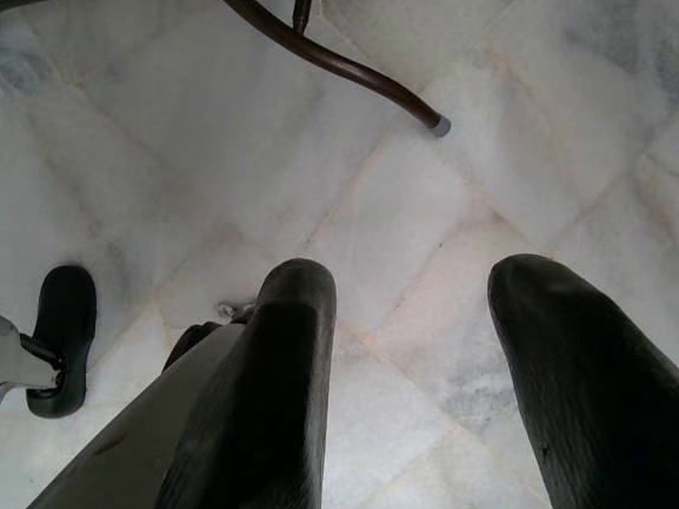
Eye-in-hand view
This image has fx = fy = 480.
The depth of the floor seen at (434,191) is 0.634 m.
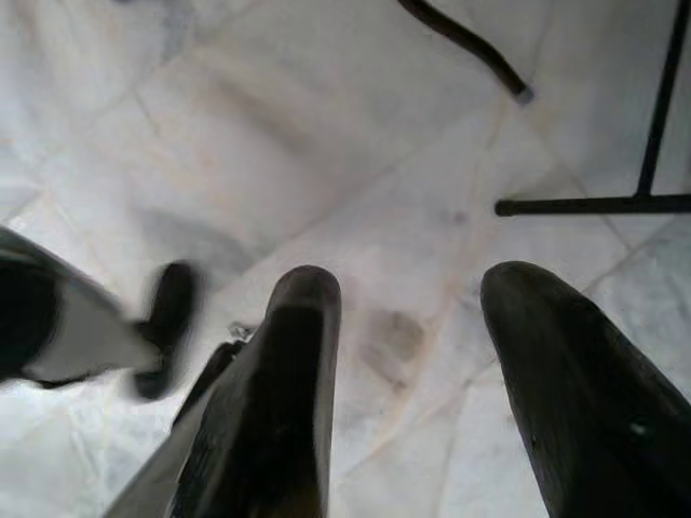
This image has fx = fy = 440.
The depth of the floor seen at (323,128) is 0.623 m.
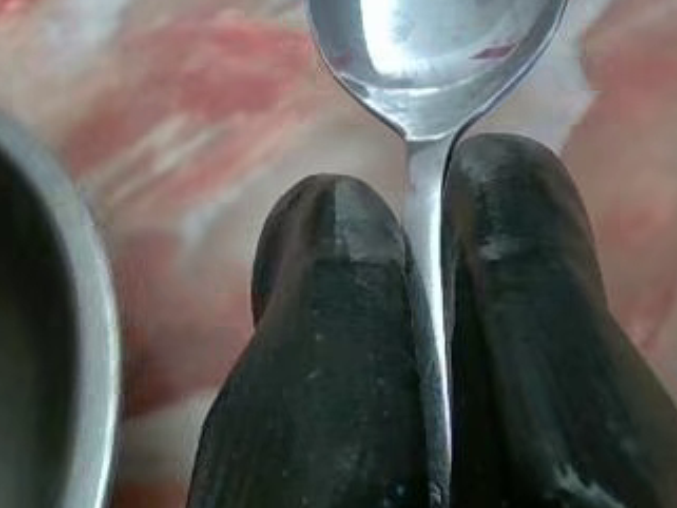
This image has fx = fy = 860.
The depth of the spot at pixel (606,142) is 0.176 m.
